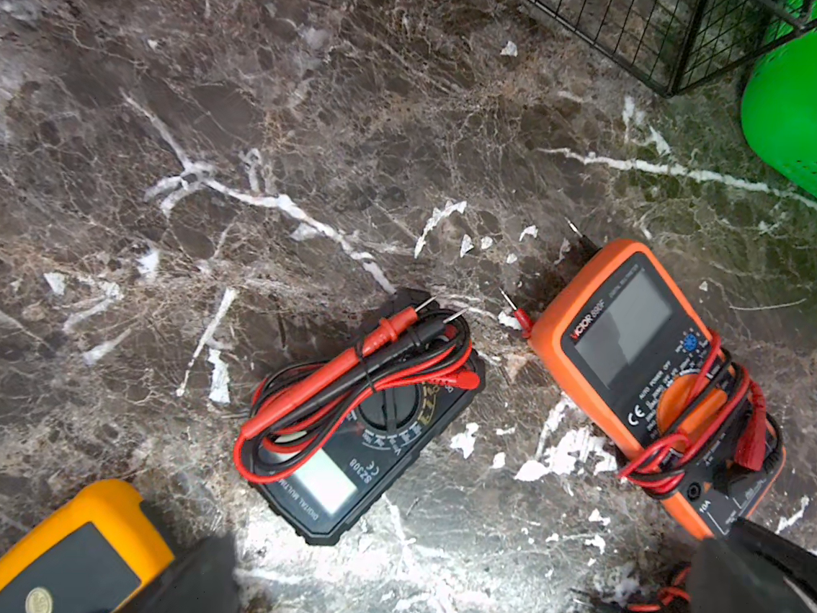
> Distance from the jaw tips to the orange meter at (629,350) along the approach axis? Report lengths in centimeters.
15.4cm
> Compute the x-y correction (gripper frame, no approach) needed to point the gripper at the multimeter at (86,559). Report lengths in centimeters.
Left: 15.6cm and down: 9.6cm
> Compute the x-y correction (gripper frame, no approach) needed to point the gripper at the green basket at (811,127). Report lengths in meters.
Right: 0.191m and up: 0.043m
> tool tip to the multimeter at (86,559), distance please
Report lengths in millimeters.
196mm
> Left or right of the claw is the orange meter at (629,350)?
Right
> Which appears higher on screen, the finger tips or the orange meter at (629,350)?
The orange meter at (629,350)
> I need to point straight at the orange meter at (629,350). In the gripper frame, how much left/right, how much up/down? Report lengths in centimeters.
Right: 8.9cm and down: 5.5cm
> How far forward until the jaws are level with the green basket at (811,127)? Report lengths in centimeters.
21.0cm
